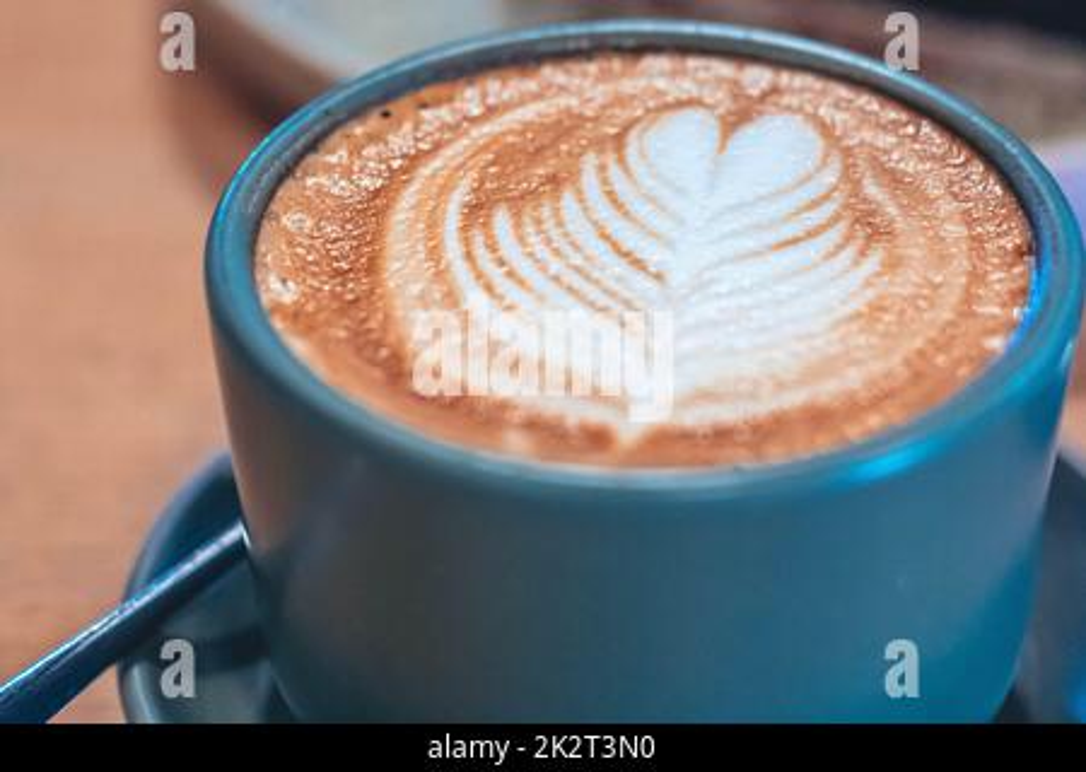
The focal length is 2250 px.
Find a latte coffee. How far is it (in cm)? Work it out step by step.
Position in the image: (647, 254)
Endpoints: (257, 261), (1031, 261)
Apparent size = 1031 - 257 = 774 px
Actual size ≈ 8.5 cm
Distance from the camera = focal length * actual size / apparent size = 2250 * 8.5 / 774 = 24.7 cm
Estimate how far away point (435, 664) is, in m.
0.225
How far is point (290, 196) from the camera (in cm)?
25.6
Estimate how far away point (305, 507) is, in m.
0.227
